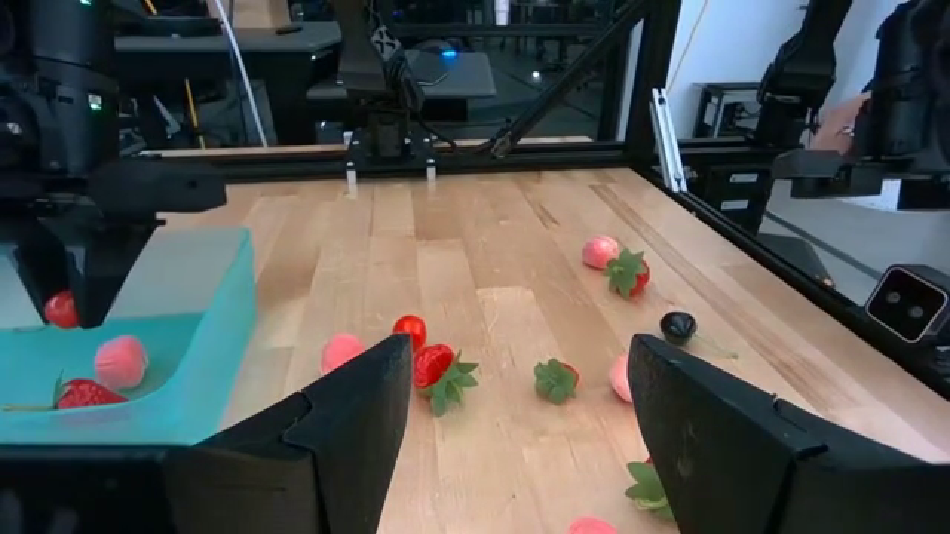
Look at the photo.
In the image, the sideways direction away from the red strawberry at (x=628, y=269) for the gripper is left.
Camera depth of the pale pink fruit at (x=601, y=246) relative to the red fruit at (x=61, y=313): farther.
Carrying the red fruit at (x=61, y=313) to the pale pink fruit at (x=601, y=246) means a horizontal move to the right in the frame.
